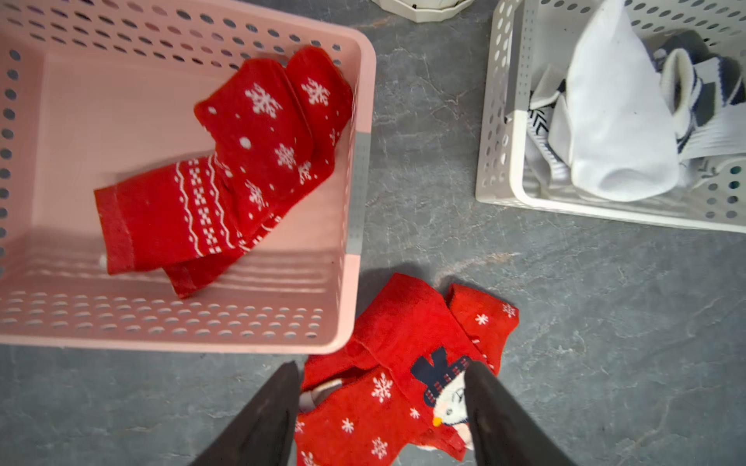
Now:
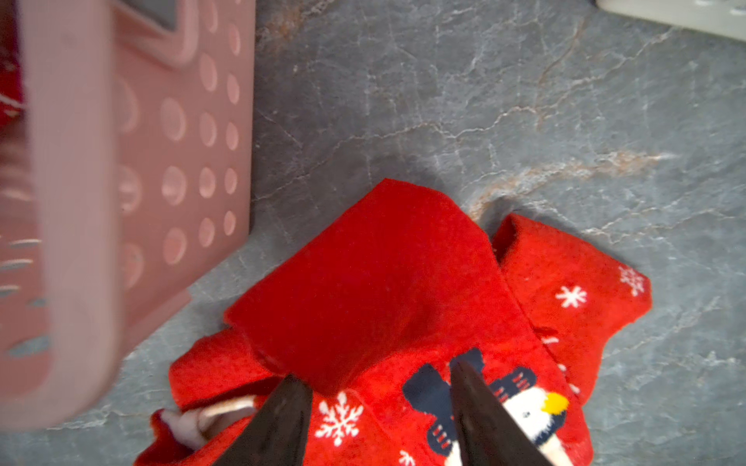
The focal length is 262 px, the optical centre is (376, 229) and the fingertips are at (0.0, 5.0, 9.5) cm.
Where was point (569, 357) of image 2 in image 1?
[486, 349]
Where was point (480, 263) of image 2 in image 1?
[439, 307]
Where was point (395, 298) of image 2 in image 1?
[404, 325]
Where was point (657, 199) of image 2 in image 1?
[517, 272]
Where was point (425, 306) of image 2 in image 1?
[417, 328]
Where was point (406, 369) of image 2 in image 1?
[412, 358]
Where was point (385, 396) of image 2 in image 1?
[403, 373]
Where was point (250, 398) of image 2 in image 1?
[339, 379]
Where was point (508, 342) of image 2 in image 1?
[456, 343]
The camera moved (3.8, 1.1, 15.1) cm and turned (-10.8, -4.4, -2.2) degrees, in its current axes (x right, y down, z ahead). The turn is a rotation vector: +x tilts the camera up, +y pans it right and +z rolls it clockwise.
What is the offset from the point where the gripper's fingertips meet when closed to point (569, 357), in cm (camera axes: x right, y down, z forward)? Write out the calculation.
Same point in image 1: (486, 349)
Lens distortion: small
Corrected for the turn = (486, 349) rotated by (10.8, 4.4, 2.2) degrees = (498, 301)
Shift in x = 498 − 569 = -71 px
Pixels from centre = 498 − 376 = 122 px
Depth = (focal length × move right − pixels from centre × move ahead) / shift = (262 × 3.8 − 122 × 15.1) / (-71) = (995.6 − 1842.2) / (-71) = -846.6 / (-71) = 11.9 cm
Right of the camera ≈ 8.8 cm
Down from the camera ≈ 5.4 cm
From the fingertips = (right, down, depth) − fingertips = (8.8, 5.4, 11.9) − (0.0, 5.0, 9.5) = (8.8, 0.4, 2.4) cm
Would closing now pinch that exact spot? no
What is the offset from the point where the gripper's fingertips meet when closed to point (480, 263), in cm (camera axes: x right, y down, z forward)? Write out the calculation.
Same point in image 1: (439, 307)
Lens distortion: small, but non-square pixels can throw off triangulation
Estimated depth ≈ 10.1 cm
Right of the camera = (x − centre x) × depth / focal length = (480 − 376) × 10.1 / 262 = 4.0 cm
Down from the camera = (y − centre y) × depth / focal length = (263 − 229) × 10.1 / 262 = 1.3 cm
From the fingertips = (right, down, depth) − fingertips = (4.0, 1.3, 10.1) − (0.0, 5.0, 9.5) = (4.0, -3.7, 0.6) cm
Would closing now pinch that exact spot? no
